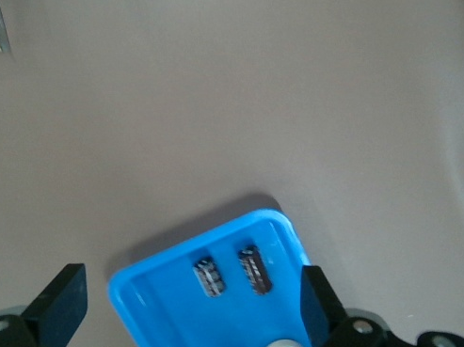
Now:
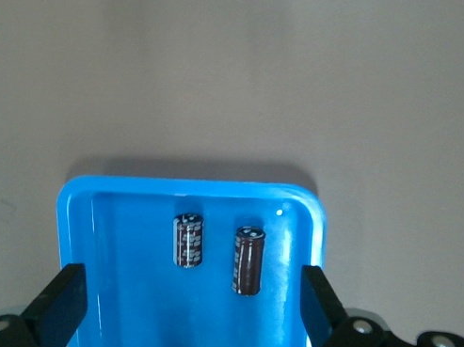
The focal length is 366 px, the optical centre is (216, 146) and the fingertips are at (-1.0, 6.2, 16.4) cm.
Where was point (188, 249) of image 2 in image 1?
[212, 283]
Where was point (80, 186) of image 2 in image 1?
[119, 279]
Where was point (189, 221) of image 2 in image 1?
[204, 265]
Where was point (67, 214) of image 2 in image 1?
[120, 302]
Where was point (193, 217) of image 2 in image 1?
[205, 260]
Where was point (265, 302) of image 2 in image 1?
[281, 289]
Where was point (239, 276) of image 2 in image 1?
[254, 283]
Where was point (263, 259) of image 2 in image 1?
[264, 264]
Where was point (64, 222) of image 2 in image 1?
[121, 308]
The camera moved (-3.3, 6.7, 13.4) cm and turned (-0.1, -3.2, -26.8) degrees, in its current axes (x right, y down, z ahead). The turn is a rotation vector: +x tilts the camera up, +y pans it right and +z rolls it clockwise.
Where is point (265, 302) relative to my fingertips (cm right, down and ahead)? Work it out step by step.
In image 1: (281, 289)
Lens distortion: small
Without the rotation = (281, 289) rotated by (0.1, 3.2, 26.8) degrees = (229, 308)
Parallax in x = 229 - 265 = -36 px
Pixels from centre = 229 - 216 = 13 px
Depth = (focal length * move right - pixels from centre * move ahead) / parallax = (366 * (-3.3) - 13 * 13.4) / (-36) = (-1207.8 - 174.2) / (-36) = -1382 / (-36) = 38.4 cm
Right of the camera = (x - centre x) * depth / focal length = (265 - 216) * 38.4 / 366 = 5.1 cm
Down from the camera = (y - centre y) * depth / focal length = (302 - 146) * 38.4 / 366 = 16.4 cm
Offset = (right, down, depth) - fingertips = (5.1, 16.4, 38.4) - (-1.0, 6.2, 16.4) = (6.1, 10.2, 22.0) cm
Would the fingertips close on that exact spot? no
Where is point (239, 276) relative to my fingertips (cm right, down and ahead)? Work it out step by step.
In image 1: (254, 283)
Lens distortion: small
Without the rotation = (254, 283) rotated by (0.1, 3.2, 26.8) degrees = (208, 290)
Parallax in x = 208 - 239 = -31 px
Pixels from centre = 208 - 216 = -8 px
Depth = (focal length * move right - pixels from centre * move ahead) / parallax = (366 * (-3.3) - (-8) * 13.4) / (-31) = (-1207.8 - (-107.2)) / (-31) = -1100.6 / (-31) = 35.5 cm
Right of the camera = (x - centre x) * depth / focal length = (239 - 216) * 35.5 / 366 = 2.2 cm
Down from the camera = (y - centre y) * depth / focal length = (276 - 146) * 35.5 / 366 = 12.6 cm
Offset = (right, down, depth) - fingertips = (2.2, 12.6, 35.5) - (-1.0, 6.2, 16.4) = (3.2, 6.4, 19.1) cm
Would the fingertips close on that exact spot? no
